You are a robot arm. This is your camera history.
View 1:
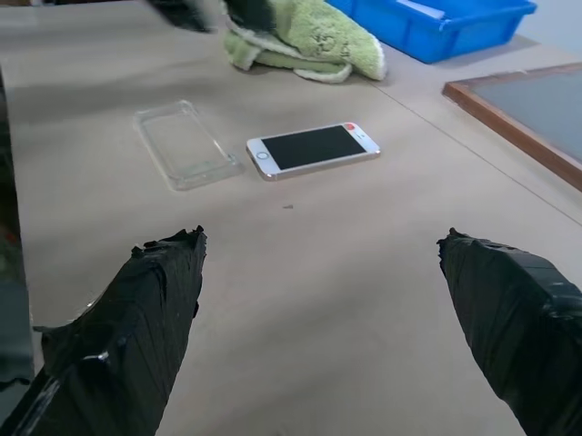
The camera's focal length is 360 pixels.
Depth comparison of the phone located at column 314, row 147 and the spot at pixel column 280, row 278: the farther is the phone located at column 314, row 147.
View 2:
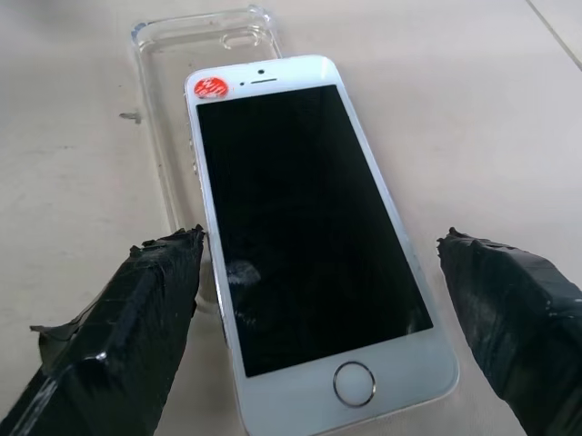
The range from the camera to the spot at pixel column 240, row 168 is 11 cm.
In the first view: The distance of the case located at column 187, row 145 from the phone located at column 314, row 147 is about 12 cm.
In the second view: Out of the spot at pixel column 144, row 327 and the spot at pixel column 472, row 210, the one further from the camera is the spot at pixel column 472, row 210.
